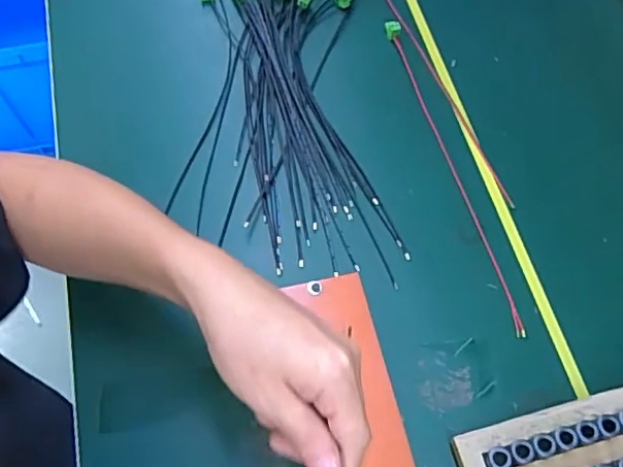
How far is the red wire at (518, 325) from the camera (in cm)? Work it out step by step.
Edge pixels: (388, 20), (520, 338)
Real size: about 33.1 cm
Apparent size = sqrt((520 - 388)^2 + (338 - 20)^2) = 344 px
Focal length: about 580 px
Depth = focal length * real size / apparent size = 580 * 33.1 / 344 = 55.8 cm
